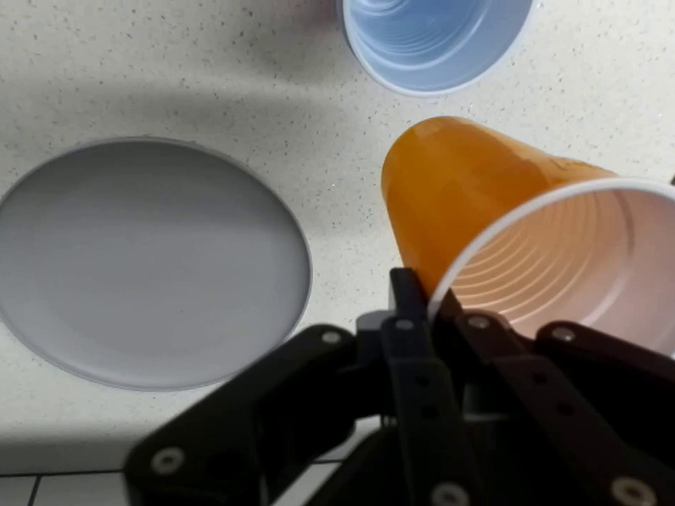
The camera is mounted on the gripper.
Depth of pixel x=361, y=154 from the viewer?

41.4 centimetres.

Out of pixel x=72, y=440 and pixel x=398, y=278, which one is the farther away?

Pixel x=72, y=440.

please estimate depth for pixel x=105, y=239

41.6 centimetres.

